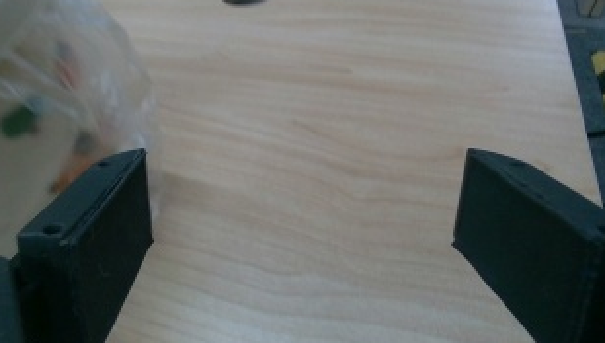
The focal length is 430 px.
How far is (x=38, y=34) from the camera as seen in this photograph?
0.13 metres

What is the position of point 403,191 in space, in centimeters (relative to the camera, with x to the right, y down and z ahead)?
(5.1, 1.0, 22.5)

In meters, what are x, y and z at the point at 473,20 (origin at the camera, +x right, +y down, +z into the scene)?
(0.126, -0.112, 0.319)

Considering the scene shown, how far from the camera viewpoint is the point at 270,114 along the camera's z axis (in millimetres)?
265

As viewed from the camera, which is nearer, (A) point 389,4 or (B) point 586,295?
(B) point 586,295

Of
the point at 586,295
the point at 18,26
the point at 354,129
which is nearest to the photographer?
the point at 586,295

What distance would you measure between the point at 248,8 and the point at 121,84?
197mm

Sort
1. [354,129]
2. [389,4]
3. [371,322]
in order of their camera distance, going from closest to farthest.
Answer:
1. [371,322]
2. [354,129]
3. [389,4]

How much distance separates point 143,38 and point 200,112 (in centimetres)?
11.0

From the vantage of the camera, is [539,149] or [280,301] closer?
[280,301]

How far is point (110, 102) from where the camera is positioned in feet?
0.55

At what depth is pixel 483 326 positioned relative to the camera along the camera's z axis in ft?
0.60

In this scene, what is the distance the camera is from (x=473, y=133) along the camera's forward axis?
249 millimetres

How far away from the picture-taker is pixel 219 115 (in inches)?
10.46

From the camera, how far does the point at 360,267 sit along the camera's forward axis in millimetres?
200

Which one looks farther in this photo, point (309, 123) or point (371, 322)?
point (309, 123)

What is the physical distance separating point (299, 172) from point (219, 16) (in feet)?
0.59

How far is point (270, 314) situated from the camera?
18.7 centimetres

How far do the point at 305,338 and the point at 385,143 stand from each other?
117 millimetres

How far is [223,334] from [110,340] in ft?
0.16

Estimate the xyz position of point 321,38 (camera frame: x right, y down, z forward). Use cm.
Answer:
(1.4, -10.0, 31.4)

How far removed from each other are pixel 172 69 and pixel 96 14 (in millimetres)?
132

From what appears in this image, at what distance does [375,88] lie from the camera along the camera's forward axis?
0.28 metres
